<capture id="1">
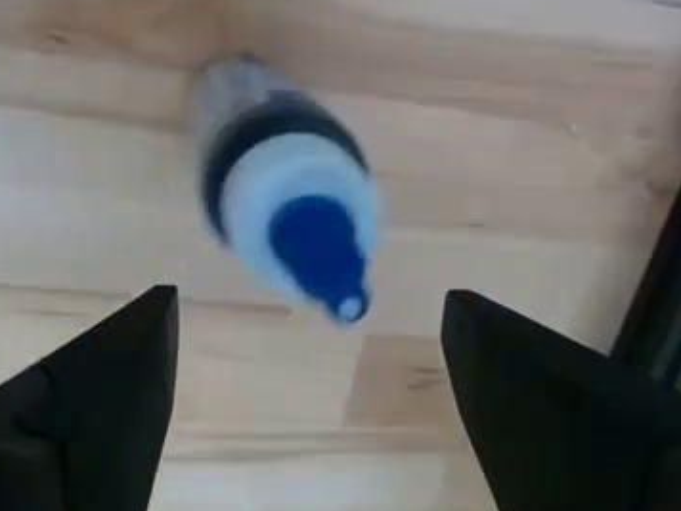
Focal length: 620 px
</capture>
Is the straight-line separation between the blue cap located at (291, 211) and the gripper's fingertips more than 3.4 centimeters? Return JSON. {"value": false}
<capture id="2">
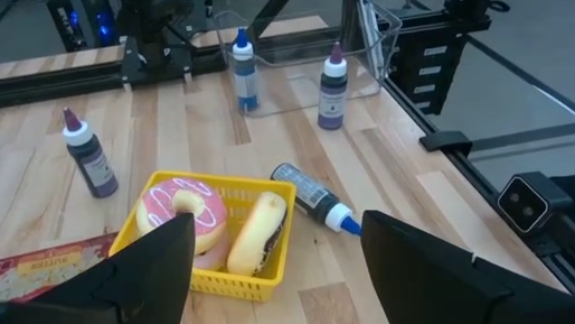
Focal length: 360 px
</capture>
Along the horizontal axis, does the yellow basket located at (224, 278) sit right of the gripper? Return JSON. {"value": false}
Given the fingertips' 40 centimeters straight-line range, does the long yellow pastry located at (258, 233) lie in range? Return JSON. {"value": true}
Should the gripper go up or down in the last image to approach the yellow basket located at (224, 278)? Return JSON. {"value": "down"}
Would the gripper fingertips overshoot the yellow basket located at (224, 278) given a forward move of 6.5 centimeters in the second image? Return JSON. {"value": false}
